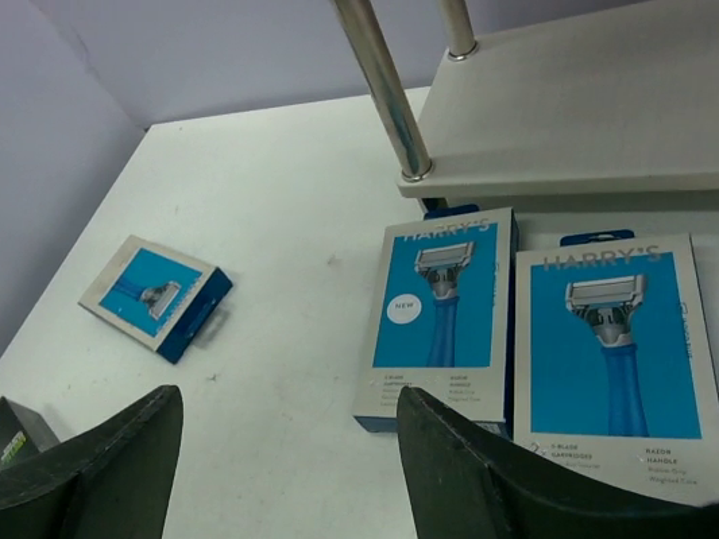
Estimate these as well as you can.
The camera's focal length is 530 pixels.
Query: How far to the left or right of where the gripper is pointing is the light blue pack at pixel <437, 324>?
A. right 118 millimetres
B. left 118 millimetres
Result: A
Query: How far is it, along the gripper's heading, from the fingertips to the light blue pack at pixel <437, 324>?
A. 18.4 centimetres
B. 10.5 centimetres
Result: A
